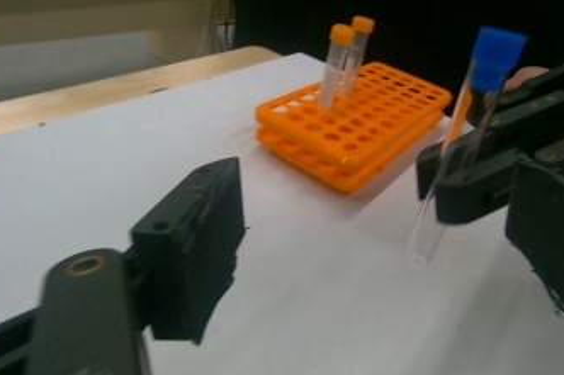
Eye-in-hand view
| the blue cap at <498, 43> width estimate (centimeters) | 1.4 |
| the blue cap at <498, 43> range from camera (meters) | 0.123 |
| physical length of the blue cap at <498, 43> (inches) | 0.8 |
